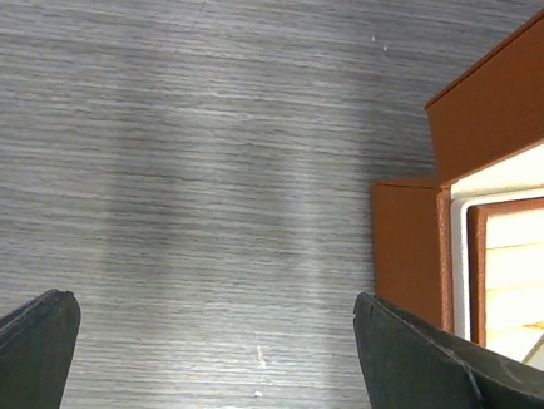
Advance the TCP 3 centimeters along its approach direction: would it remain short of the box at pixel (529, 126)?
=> no
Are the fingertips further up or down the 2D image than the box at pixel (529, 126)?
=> down
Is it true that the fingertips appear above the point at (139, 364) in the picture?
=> yes
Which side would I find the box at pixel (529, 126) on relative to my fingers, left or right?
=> right
